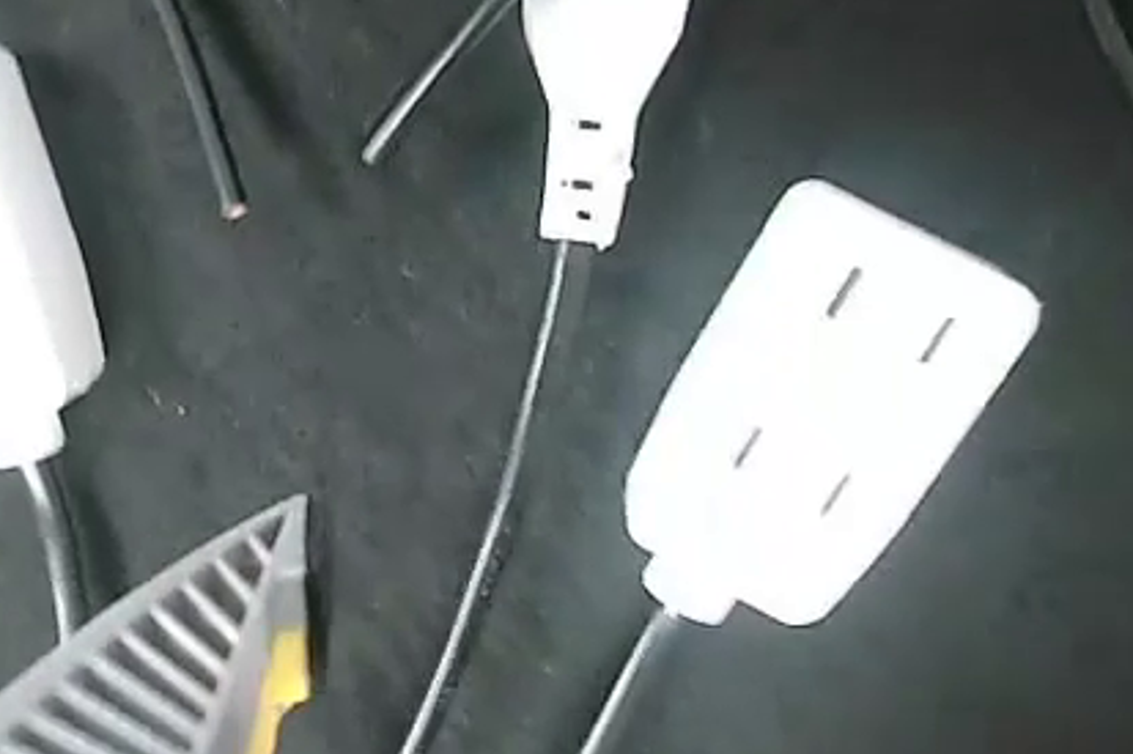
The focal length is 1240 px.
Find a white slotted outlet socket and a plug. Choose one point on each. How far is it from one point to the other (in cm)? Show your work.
White slotted outlet socket: pixel (857, 346), depth ≈ 14.8 cm
Plug: pixel (607, 6), depth ≈ 14.9 cm
Difference across the image ≈ 5.0 cm
Depth difference = 14.9 - 14.8 = 0.1 cm
Straight-line distance = √(difference across the image² + depth difference²) = √(5.0² + 0.1²) = 5.0 cm
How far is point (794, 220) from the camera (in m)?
0.151
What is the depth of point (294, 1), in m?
0.166
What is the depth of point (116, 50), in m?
0.172
